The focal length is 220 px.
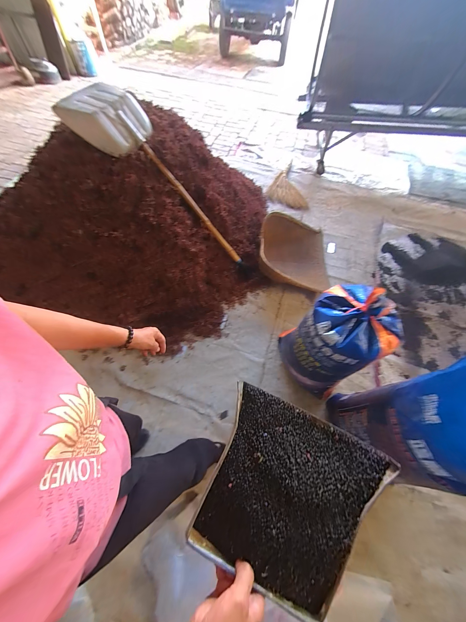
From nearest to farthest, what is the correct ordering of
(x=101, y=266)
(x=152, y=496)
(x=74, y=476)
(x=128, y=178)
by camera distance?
(x=74, y=476), (x=152, y=496), (x=128, y=178), (x=101, y=266)

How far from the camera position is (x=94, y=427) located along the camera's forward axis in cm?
31.0

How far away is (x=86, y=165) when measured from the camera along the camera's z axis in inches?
41.66

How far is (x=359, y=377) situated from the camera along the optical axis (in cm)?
131.0

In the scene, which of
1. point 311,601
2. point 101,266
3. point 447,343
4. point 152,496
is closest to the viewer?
point 311,601

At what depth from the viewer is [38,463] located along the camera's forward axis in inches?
8.09

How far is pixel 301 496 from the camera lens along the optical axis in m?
0.326

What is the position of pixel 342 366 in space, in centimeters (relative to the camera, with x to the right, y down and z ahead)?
(42.4, 21.4, 86.2)

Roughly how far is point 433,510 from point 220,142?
320.7 centimetres

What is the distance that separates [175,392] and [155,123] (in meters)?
1.435

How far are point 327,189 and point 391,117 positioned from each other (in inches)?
24.82

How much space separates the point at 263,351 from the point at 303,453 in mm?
1009

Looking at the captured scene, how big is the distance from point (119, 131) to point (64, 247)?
0.637 m

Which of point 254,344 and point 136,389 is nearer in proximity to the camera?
point 136,389

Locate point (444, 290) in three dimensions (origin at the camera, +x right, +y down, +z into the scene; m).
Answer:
(1.509, -0.146, 1.588)

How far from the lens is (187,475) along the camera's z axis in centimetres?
65.0

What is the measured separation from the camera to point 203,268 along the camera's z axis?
1.392 m

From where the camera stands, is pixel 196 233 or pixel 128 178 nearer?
pixel 128 178

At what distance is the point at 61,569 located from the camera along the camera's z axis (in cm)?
21.5

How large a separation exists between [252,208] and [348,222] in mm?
848

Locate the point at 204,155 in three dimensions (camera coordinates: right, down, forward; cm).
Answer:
(-17.0, -91.2, 130.7)

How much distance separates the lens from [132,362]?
4.211ft
